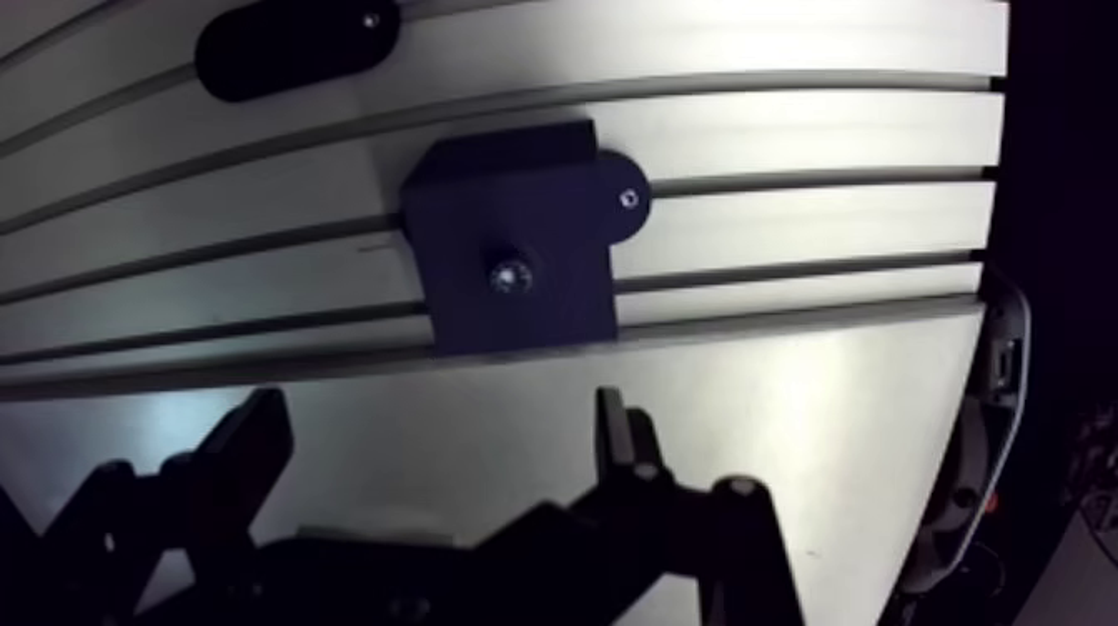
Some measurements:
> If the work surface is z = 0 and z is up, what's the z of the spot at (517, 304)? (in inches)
2.7 in.
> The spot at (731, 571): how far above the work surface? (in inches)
8.8 in.
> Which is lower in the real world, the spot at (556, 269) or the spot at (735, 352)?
The spot at (735, 352).
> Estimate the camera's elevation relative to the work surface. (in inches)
11.4 in.
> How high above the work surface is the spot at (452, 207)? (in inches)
2.7 in.
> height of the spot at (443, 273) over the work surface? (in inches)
2.7 in.
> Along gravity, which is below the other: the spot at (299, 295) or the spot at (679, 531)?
The spot at (299, 295).
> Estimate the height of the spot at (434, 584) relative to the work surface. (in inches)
9.2 in.
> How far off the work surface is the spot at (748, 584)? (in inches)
9.0 in.
